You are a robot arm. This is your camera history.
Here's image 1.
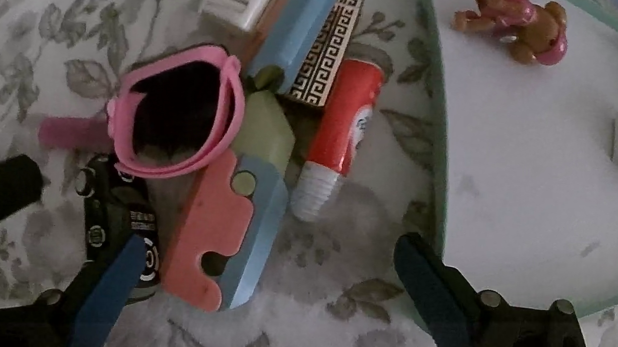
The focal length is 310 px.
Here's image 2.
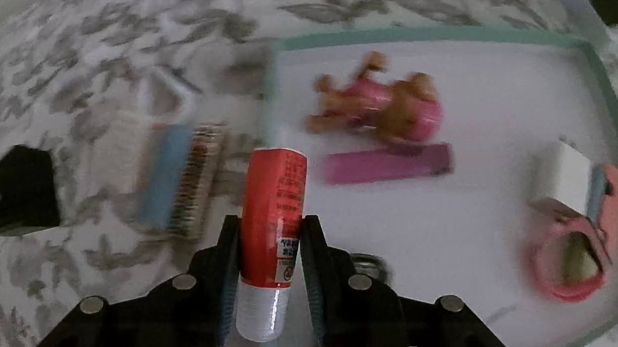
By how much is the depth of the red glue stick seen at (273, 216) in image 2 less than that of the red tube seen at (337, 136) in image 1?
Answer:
2.0 cm
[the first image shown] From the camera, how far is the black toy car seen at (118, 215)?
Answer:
11.8 cm
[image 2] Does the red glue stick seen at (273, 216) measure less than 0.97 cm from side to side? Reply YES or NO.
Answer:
NO
